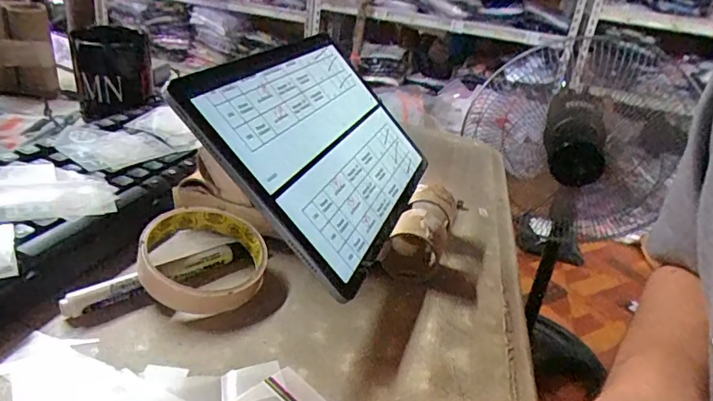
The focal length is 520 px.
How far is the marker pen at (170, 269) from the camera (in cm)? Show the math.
Edge pixels: (59, 309), (242, 246)
Physical span across the view ~ 13.0 cm
Span in pixels = sqrt((242 - 59)**2 + (309 - 246)**2) = 194 px
Depth = focal length * physical span / span in pixels = 520 * 13.0 / 194 = 34.8 cm
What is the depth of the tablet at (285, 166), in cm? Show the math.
Edge pixels: (173, 79), (356, 295)
Physical span across the view ~ 22.2 cm
Span in pixels = sqrt((356 - 173)**2 + (295 - 79)**2) = 283 px
Depth = focal length * physical span / span in pixels = 520 * 22.2 / 283 = 40.8 cm
